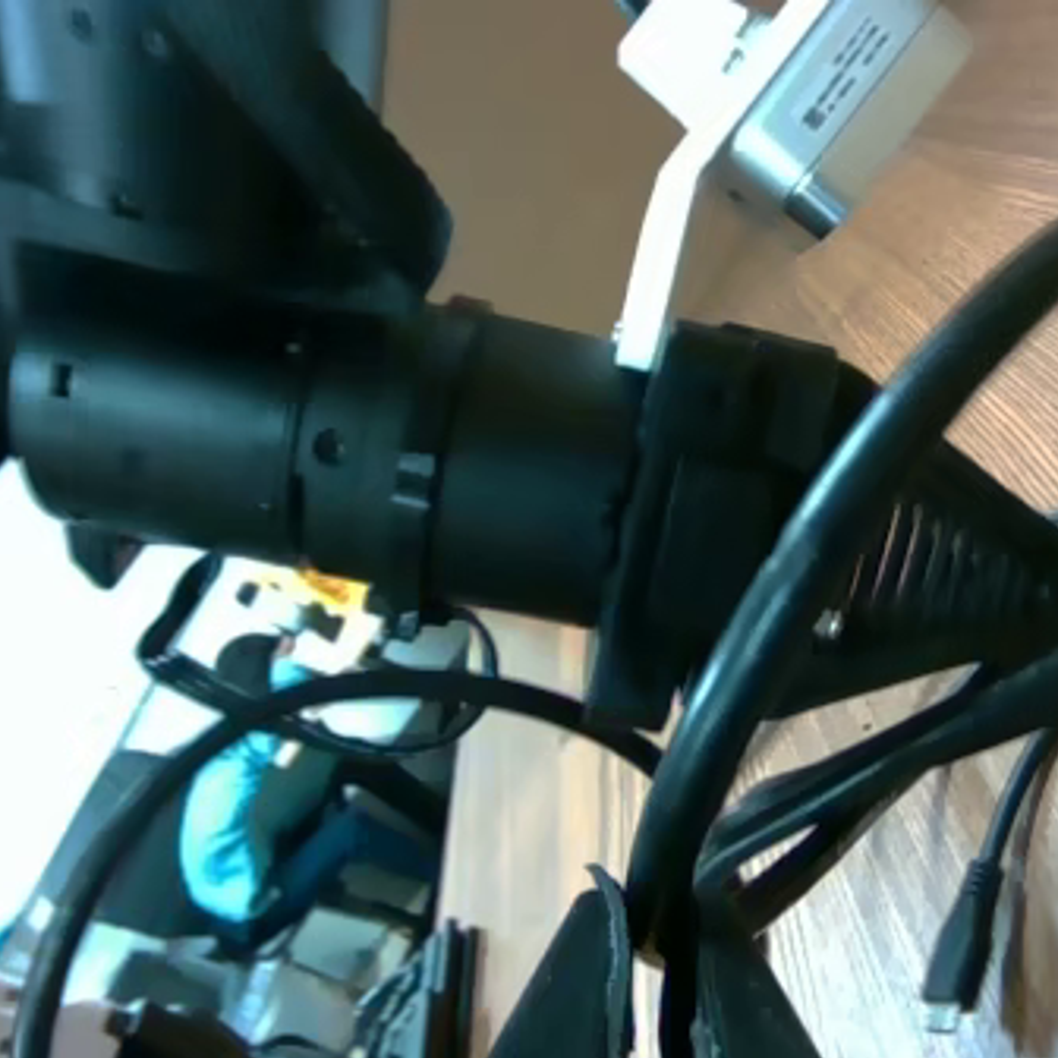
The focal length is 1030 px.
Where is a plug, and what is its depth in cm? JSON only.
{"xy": [961, 955], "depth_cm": 25.9}
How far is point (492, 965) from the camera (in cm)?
52.6
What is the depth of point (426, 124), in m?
0.723
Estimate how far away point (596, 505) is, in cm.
17.2
